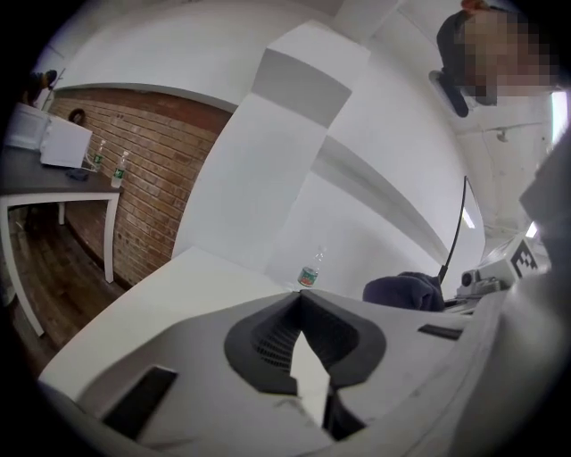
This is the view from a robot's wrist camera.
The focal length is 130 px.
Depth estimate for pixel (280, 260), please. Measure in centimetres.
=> 72 centimetres
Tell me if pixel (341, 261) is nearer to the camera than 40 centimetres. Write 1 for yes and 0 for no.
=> 0
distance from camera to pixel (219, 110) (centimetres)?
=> 54 centimetres
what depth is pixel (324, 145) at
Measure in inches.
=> 25 inches
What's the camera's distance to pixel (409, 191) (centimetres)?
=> 71 centimetres
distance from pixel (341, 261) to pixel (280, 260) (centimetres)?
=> 39 centimetres
